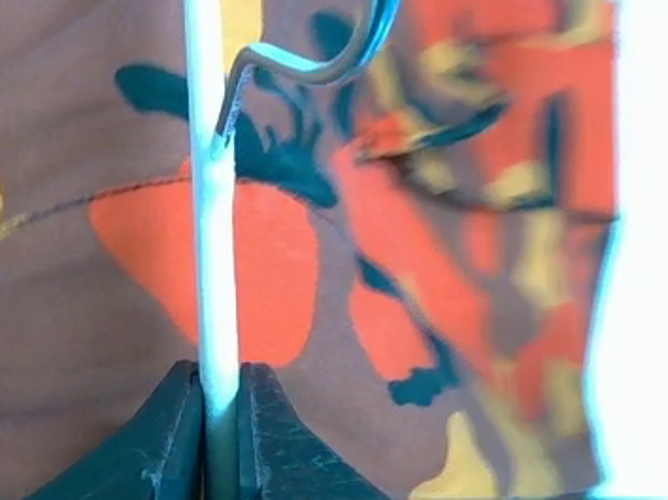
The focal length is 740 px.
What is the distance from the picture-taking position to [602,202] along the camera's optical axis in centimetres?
34.9

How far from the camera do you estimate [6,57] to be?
0.198m

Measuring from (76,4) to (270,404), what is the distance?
0.146 meters

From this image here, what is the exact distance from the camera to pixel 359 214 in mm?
262

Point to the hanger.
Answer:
(199, 21)

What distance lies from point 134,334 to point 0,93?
7.9 cm

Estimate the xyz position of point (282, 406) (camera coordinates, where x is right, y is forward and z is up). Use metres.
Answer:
(-0.008, 0.113, -0.024)

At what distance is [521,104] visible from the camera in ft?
1.087

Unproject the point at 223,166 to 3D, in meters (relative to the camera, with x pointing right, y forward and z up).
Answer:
(-0.020, 0.131, 0.015)

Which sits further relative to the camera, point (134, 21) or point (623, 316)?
point (623, 316)

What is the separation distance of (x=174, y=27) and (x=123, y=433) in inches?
5.58

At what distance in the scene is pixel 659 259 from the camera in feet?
1.439

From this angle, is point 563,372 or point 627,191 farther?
point 627,191

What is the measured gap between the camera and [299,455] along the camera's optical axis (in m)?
0.092

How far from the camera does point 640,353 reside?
42.2 cm

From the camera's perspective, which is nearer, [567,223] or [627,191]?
[567,223]

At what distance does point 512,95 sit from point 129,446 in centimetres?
27.3

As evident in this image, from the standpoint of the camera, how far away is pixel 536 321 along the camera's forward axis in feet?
1.031
